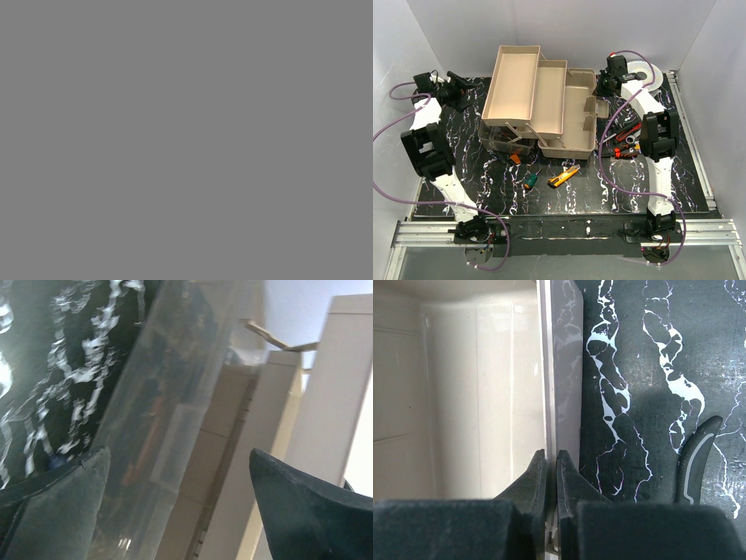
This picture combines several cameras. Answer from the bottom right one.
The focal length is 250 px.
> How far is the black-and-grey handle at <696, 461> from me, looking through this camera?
roughly 7.5 inches
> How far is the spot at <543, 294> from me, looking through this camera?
roughly 4.6 inches
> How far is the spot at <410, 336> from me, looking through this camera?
roughly 9.4 inches
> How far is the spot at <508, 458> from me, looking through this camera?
roughly 10.6 inches
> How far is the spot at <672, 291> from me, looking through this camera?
roughly 7.4 inches
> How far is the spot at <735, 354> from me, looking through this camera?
roughly 7.0 inches
